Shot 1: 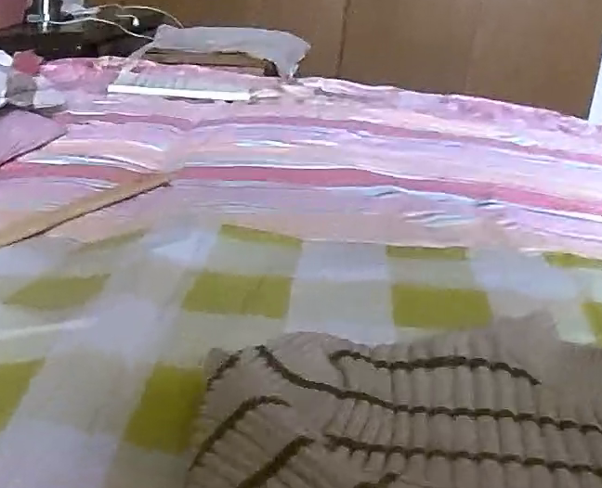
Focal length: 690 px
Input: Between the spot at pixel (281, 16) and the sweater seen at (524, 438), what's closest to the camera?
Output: the sweater seen at (524, 438)
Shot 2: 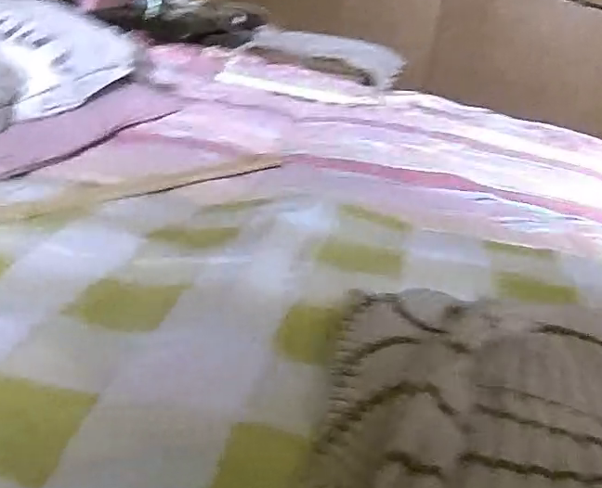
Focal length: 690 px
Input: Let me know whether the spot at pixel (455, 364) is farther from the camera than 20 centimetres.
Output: yes
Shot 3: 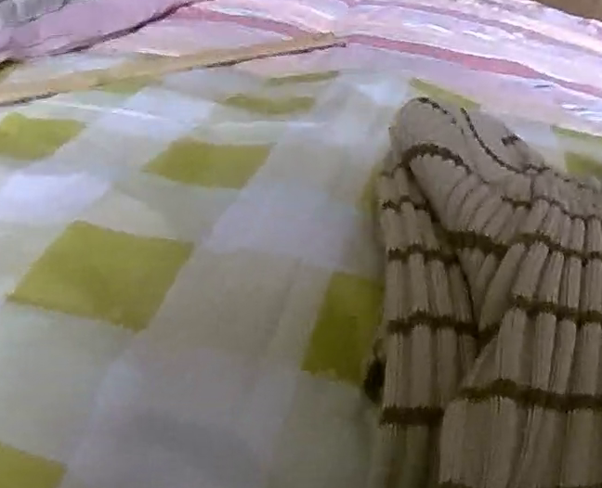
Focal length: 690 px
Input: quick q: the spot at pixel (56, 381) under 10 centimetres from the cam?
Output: no
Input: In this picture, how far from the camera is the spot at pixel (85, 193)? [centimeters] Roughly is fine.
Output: 31 centimetres
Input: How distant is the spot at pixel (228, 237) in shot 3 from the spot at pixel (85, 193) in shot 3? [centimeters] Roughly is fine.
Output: 8 centimetres
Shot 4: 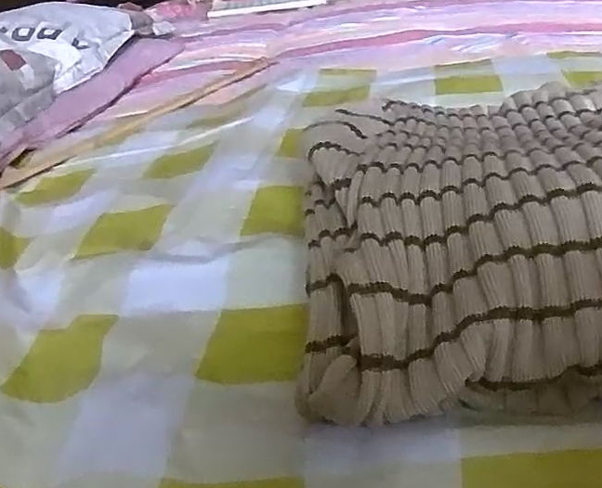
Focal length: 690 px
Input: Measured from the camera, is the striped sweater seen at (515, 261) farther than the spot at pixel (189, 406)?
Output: no
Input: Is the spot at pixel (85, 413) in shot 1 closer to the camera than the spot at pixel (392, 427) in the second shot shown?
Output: no
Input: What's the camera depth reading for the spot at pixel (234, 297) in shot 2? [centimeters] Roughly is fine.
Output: 36 centimetres
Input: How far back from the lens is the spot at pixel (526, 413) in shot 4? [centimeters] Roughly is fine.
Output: 24 centimetres
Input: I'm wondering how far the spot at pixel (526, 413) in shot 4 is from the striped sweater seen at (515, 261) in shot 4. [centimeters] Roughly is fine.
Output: 6 centimetres
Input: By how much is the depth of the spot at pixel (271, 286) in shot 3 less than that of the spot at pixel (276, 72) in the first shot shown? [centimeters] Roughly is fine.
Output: 105 centimetres
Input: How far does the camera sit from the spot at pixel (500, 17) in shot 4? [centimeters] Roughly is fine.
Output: 87 centimetres
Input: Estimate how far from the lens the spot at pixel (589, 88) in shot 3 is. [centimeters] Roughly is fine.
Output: 66 centimetres
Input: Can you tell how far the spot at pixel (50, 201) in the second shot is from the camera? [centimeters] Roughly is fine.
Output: 50 centimetres
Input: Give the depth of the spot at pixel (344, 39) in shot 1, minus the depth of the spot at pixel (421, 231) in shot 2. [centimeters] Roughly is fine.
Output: 163 centimetres
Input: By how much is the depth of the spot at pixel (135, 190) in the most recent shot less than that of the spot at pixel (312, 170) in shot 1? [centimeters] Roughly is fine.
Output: 17 centimetres
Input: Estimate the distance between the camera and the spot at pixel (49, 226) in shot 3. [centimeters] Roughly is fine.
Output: 28 centimetres
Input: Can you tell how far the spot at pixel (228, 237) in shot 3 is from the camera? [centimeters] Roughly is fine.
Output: 28 centimetres
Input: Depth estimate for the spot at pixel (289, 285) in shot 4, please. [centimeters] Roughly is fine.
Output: 34 centimetres
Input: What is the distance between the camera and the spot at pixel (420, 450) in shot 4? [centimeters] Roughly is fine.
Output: 23 centimetres
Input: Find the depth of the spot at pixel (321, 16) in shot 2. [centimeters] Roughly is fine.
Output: 221 centimetres
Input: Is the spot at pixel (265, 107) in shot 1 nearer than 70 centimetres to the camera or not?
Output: no
